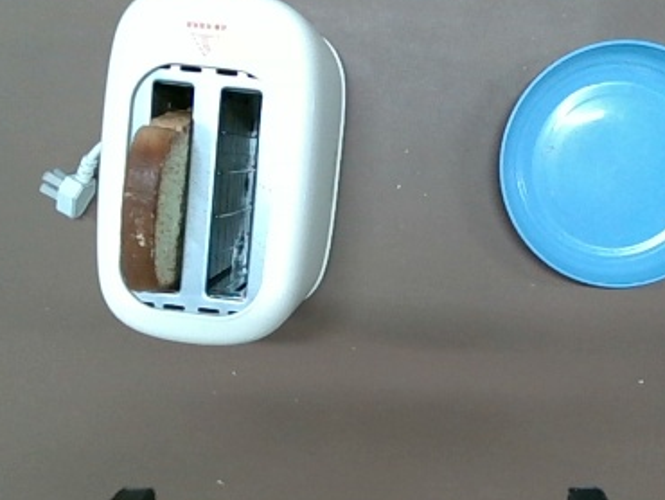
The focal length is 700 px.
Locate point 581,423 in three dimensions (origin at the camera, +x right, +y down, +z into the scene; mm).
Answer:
(217, 151, 588)

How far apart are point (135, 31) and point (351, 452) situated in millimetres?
384

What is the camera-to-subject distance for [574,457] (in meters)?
0.59

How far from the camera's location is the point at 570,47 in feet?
1.80

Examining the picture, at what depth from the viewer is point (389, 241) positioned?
58.6 cm

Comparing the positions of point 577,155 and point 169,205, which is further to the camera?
point 577,155

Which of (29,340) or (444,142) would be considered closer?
(444,142)

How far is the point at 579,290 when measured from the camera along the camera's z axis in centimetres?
57.4

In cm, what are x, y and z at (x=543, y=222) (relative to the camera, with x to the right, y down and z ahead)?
(17.4, -2.3, 55.8)

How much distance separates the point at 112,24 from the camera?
1.919 feet

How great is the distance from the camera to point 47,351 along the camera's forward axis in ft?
2.06

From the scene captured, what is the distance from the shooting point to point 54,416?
2.086 ft

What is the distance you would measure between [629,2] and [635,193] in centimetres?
15.6

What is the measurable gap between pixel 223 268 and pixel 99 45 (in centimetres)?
24.0

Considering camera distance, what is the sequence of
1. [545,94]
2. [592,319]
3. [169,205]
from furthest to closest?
[592,319], [545,94], [169,205]

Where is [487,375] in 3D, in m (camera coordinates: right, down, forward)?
(0.135, 0.108, 0.591)

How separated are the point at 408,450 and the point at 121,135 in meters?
0.36

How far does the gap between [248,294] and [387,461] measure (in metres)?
0.25

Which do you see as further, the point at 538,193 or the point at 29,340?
the point at 29,340

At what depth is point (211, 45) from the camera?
416mm

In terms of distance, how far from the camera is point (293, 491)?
0.62m

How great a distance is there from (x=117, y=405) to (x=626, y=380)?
44.2 cm

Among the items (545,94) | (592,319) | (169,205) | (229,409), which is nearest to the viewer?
(169,205)
